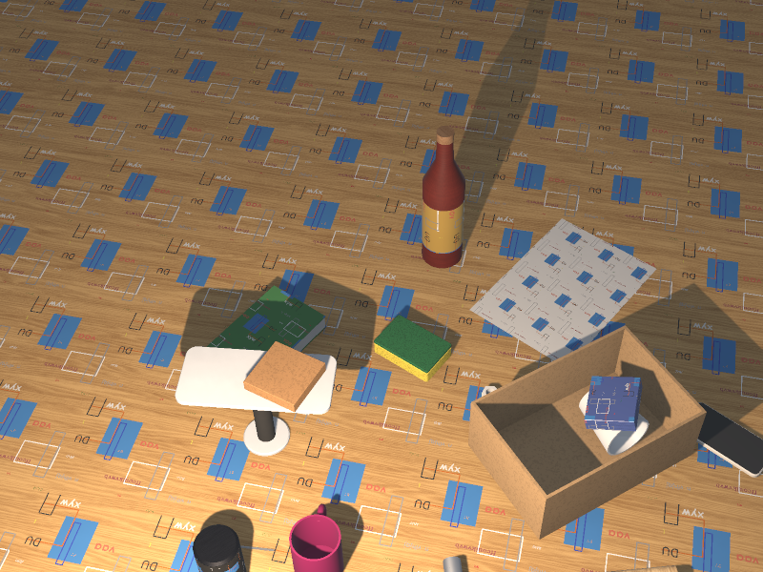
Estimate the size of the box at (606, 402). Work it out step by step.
Real span ≈ 7.9 cm
Opposite edges: (588, 401), (639, 405)
Span in pixels = √((639 − 588)² + (405 − 401)²) = 51 px
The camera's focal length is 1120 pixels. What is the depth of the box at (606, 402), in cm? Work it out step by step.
Distance from the camera = focal length × real span / span in pixels = 1120 × 7.9 / 51 = 173.5 cm
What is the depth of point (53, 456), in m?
1.824
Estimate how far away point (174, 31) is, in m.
2.585
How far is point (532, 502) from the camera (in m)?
1.668
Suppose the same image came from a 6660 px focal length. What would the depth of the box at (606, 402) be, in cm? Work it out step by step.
Distance from the camera = focal length × real span / span in pixels = 6660 × 7.9 / 51 = 1031.6 cm
